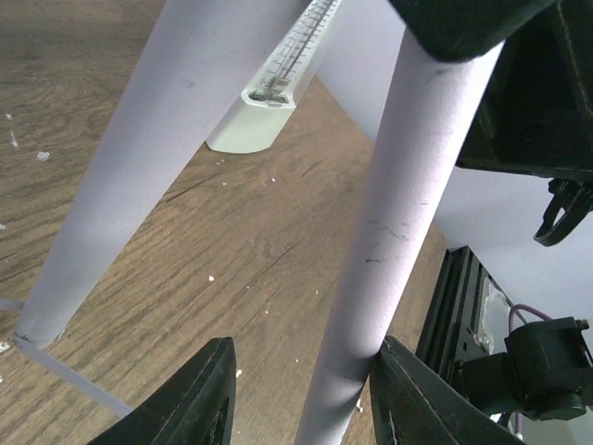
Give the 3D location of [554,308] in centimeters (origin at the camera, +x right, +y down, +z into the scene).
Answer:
(47.5, 15.4, 67.0)

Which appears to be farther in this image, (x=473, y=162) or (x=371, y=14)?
(x=371, y=14)

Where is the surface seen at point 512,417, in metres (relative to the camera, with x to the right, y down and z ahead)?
(0.286, 0.258, 0.482)

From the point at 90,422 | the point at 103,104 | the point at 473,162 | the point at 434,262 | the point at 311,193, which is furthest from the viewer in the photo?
the point at 434,262

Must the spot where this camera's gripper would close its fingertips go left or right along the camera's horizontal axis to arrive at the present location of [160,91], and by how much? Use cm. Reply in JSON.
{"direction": "left", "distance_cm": 2.9}

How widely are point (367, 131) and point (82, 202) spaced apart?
64.3 cm

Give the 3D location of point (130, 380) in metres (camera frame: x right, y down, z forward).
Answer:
(-0.107, 0.098, 0.227)

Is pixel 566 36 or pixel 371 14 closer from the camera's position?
pixel 566 36

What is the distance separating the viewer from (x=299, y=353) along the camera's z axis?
322 mm

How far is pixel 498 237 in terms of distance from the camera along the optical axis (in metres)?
0.66

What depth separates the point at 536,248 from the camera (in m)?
0.64

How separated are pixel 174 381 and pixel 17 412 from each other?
0.607 ft

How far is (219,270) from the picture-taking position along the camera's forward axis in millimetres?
310

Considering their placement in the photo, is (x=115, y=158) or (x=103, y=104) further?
(x=103, y=104)

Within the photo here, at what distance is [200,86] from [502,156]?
0.11 metres

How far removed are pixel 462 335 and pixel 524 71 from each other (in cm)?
46.0

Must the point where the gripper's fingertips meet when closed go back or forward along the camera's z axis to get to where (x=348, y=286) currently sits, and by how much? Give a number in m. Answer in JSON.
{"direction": "back", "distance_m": 0.018}

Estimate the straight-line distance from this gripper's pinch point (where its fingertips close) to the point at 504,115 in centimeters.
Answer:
10.7

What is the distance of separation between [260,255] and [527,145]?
0.843 ft

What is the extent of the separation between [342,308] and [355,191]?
45.5 centimetres

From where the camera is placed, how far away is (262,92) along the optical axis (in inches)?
13.94

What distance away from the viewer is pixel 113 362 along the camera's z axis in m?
0.23

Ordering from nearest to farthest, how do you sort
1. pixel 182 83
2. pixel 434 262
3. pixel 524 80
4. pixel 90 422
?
pixel 182 83
pixel 524 80
pixel 90 422
pixel 434 262

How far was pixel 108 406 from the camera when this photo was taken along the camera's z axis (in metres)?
0.21

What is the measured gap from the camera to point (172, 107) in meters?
0.08

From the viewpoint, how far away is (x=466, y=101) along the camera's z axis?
59mm

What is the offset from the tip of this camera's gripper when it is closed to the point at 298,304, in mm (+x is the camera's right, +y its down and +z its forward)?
(-2, 41, 255)
